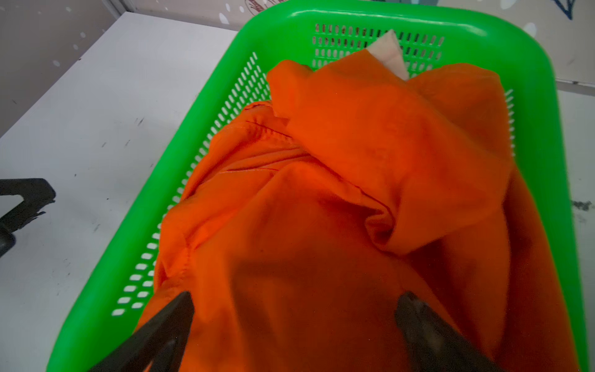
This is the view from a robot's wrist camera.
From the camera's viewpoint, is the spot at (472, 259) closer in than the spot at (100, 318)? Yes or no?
Yes

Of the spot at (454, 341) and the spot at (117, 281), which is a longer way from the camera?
The spot at (117, 281)

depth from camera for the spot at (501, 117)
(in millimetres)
Around 131 mm

